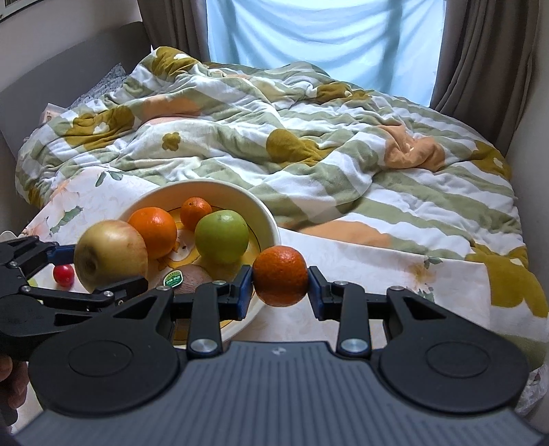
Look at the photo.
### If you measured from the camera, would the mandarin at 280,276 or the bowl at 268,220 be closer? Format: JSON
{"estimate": "mandarin"}

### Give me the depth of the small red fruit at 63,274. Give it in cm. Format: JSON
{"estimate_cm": 20.9}

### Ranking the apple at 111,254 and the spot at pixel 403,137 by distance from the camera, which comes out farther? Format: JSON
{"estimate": "spot at pixel 403,137"}

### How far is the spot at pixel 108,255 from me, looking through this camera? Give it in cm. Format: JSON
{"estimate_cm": 16.1}

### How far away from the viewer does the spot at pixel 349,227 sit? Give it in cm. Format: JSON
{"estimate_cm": 45.3}

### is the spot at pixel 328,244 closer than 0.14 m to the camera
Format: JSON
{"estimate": false}

